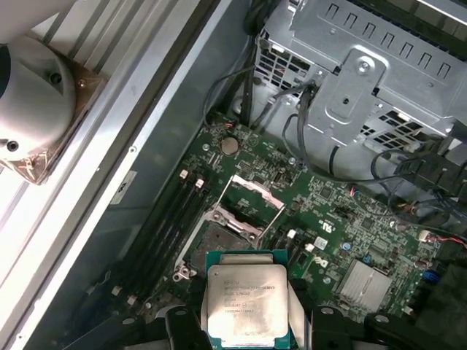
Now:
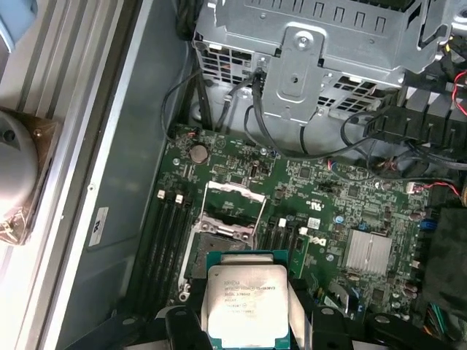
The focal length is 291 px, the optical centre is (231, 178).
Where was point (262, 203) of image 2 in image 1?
[279, 209]
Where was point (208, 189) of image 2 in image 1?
[231, 182]
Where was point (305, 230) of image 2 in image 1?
[311, 247]
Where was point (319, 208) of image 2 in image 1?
[330, 231]
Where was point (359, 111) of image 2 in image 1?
[394, 148]
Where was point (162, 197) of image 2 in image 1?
[184, 177]
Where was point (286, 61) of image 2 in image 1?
[342, 81]
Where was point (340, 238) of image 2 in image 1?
[342, 264]
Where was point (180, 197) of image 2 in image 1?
[201, 182]
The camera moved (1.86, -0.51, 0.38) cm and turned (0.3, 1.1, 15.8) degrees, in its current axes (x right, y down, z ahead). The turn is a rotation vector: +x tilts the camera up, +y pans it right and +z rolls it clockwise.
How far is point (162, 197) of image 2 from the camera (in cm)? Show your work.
Match in image 1: (184, 177)
Lens distortion: small
Without the rotation = (184, 177) rotated by (-0.3, -1.1, -15.8) degrees = (180, 192)
Disparity in x = 180 − 162 = 18 px
Pixels from centre = 180 − 231 = -51 px
Depth = (focal length × move right − pixels from centre × move ahead) ÷ disparity = (291 × 1.86 − (-51) × 0.38) ÷ 18 = (541.26 − (-19.38)) ÷ 18 = 560.64 ÷ 18 = 31.1 cm
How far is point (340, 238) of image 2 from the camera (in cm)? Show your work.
Match in image 1: (342, 264)
Lens distortion: small
Without the rotation = (342, 264) rotated by (-0.3, -1.1, -15.8) degrees = (355, 232)
Disparity in x = 355 − 340 = 15 px
Pixels from centre = 355 − 231 = 124 px
Depth = (focal length × move right − pixels from centre × move ahead) ÷ disparity = (291 × 1.86 − 124 × 0.38) ÷ 15 = (541.26 − 47.12) ÷ 15 = 494.14 ÷ 15 = 32.9 cm
